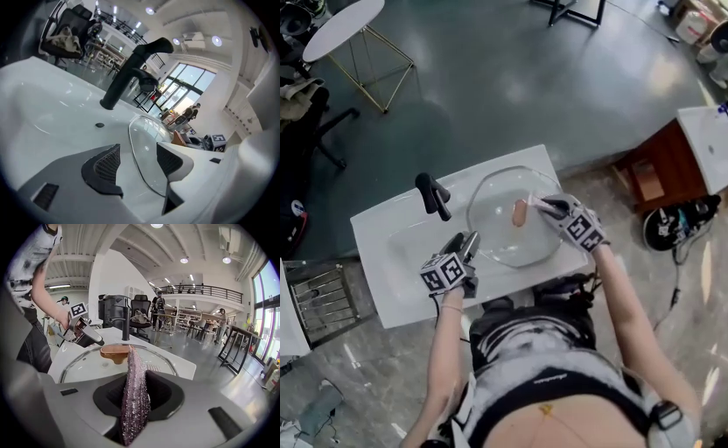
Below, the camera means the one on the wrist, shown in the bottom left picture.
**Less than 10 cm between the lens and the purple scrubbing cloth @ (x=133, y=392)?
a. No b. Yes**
b.

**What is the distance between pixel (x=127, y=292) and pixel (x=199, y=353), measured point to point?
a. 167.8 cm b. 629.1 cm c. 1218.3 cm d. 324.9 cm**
d.

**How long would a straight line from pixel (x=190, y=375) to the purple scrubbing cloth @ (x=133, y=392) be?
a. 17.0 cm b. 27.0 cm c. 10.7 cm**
a.

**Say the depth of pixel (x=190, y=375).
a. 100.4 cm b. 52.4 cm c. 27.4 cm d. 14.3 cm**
d.

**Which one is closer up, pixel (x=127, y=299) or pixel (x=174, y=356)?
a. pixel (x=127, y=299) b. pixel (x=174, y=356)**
b.

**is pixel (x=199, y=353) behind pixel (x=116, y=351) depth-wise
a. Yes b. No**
a.

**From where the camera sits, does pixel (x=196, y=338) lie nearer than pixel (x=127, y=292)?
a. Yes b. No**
a.

